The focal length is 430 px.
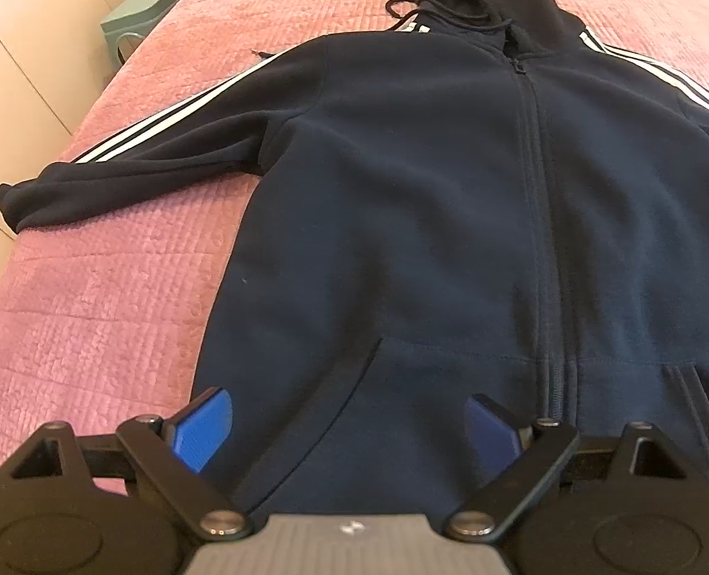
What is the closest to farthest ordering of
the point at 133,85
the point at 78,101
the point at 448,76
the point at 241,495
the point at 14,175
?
the point at 241,495 → the point at 448,76 → the point at 133,85 → the point at 14,175 → the point at 78,101

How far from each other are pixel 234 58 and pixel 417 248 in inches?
15.78

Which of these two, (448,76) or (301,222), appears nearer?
(301,222)

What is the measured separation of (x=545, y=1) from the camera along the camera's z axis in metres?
0.412

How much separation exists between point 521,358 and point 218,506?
9.19 inches

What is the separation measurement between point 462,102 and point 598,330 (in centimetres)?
23.1

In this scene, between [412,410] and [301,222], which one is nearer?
[412,410]

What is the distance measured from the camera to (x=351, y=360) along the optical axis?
27.5cm

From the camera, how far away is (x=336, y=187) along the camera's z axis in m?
0.329

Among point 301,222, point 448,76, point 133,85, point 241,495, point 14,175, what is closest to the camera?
point 241,495

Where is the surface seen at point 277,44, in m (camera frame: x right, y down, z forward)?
(-0.102, -0.325, 0.499)

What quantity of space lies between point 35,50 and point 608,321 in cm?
149.4

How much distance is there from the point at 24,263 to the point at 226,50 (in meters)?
0.392

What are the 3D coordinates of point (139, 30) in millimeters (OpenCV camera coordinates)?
(-638, -776, 993)

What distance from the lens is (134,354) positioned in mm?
319

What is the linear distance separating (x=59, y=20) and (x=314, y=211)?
1356 millimetres

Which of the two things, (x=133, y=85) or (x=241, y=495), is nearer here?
(x=241, y=495)

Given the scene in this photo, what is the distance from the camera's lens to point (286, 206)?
0.324 m

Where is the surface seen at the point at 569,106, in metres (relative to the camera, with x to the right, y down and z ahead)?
(0.204, -0.173, 0.343)

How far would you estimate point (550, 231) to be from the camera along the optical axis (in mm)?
294

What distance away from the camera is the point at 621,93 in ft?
1.116

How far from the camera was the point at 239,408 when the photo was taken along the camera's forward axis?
273 millimetres

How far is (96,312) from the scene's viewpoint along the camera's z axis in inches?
13.60
